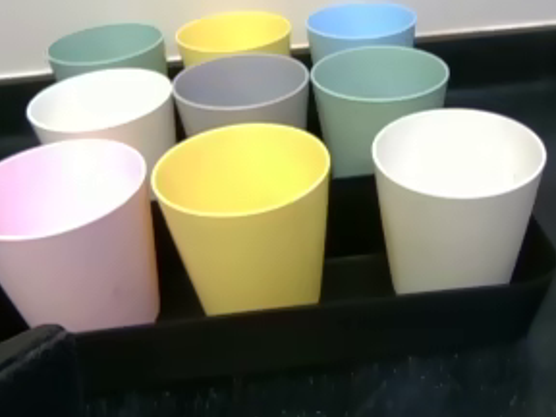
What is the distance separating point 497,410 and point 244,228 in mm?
129

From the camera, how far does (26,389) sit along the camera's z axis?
9.0cm

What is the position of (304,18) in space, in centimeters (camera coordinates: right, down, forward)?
(2.0, -14.1, 46.1)

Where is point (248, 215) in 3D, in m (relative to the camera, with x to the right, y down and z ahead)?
(-0.010, 0.002, 0.239)

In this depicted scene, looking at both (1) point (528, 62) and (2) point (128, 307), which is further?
(1) point (528, 62)

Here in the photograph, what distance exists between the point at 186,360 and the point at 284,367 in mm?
44

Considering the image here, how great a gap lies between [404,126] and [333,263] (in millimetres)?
89

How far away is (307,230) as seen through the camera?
262 mm

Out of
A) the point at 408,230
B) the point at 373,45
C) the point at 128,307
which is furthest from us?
the point at 373,45

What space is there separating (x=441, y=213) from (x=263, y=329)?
0.089m

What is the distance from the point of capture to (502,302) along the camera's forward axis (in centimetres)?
26.5

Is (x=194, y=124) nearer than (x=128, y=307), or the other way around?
(x=128, y=307)

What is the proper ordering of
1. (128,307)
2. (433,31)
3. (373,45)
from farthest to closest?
(433,31) > (373,45) > (128,307)

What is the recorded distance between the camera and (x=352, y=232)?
1.101ft

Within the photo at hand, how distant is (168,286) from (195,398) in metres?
0.066

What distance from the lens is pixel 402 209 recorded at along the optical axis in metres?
0.250

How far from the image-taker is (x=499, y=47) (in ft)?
1.553

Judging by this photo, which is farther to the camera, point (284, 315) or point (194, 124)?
point (194, 124)

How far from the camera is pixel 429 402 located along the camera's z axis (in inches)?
10.33

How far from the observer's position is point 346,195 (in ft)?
1.068

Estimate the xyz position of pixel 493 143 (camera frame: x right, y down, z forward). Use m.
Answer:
(0.099, -0.030, 0.279)

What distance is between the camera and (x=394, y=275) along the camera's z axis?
0.284 metres

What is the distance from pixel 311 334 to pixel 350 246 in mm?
80
